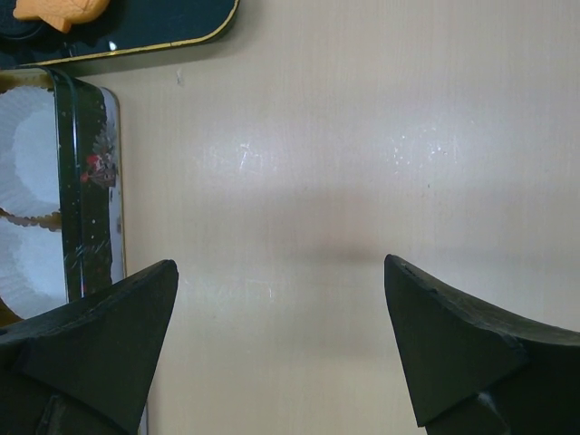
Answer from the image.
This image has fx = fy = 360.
The correct sideways move for the gripper to avoid the paper cup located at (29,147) is to the right.
to line up with the gripper, the orange fish should go in the frame to the right.
Vertical direction in the photo, the orange fish to the paper cup: down.
